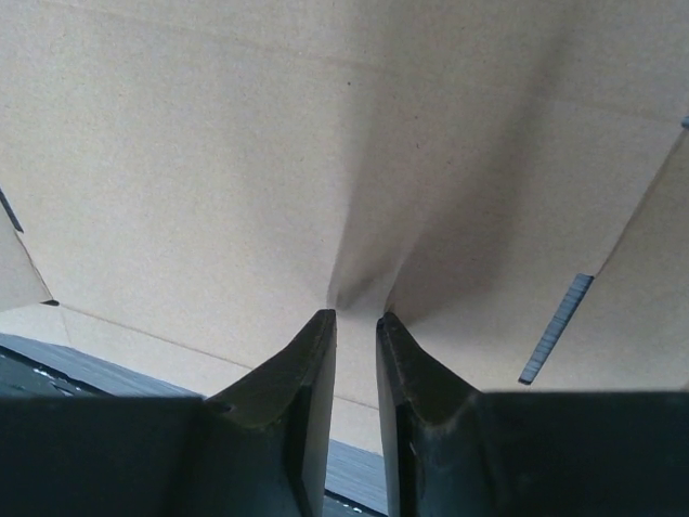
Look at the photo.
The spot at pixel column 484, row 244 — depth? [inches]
Approx. 4 inches.
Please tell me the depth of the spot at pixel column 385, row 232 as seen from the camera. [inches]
Approx. 5 inches.
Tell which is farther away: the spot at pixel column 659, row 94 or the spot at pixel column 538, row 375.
The spot at pixel column 538, row 375.
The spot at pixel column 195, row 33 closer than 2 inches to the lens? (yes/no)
No.
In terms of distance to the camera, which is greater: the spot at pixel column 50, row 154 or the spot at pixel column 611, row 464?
The spot at pixel column 50, row 154.
